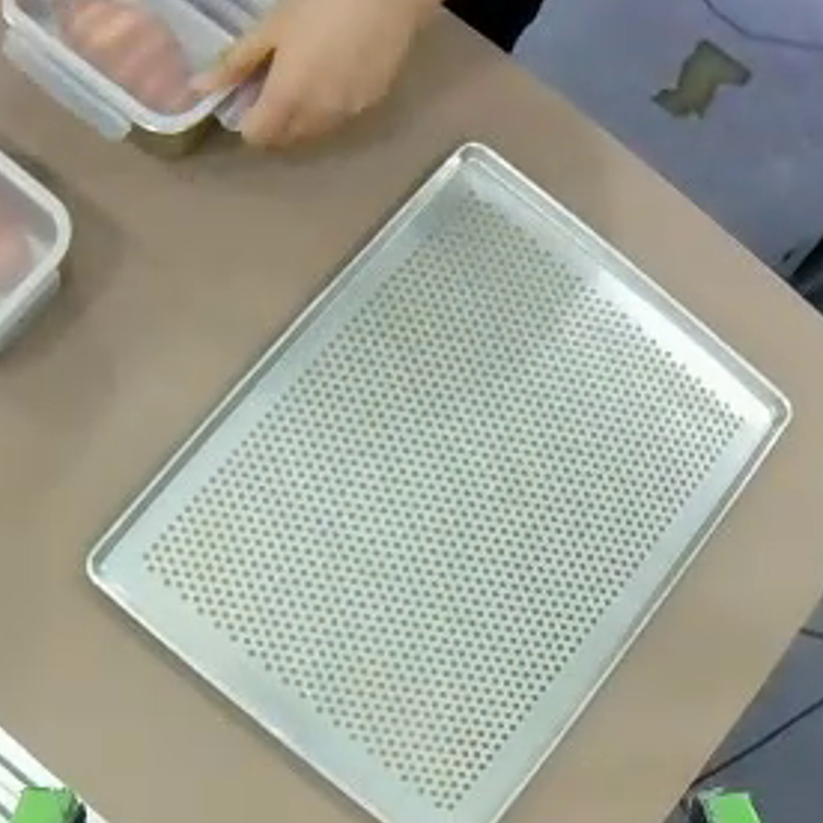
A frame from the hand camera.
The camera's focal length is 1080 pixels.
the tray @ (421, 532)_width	16.1 in
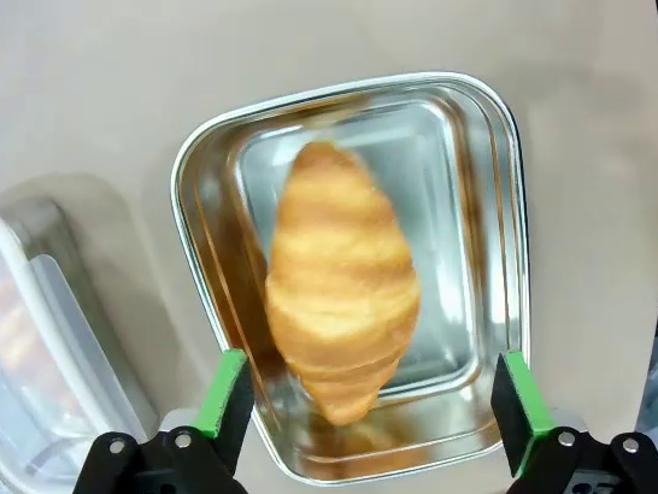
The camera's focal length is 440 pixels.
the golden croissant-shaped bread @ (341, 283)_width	2.6 in
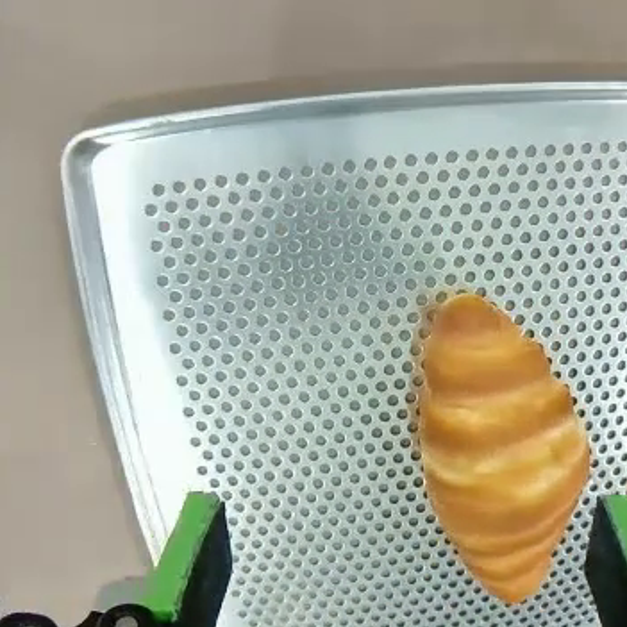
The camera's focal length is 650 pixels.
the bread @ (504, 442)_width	2.6 in
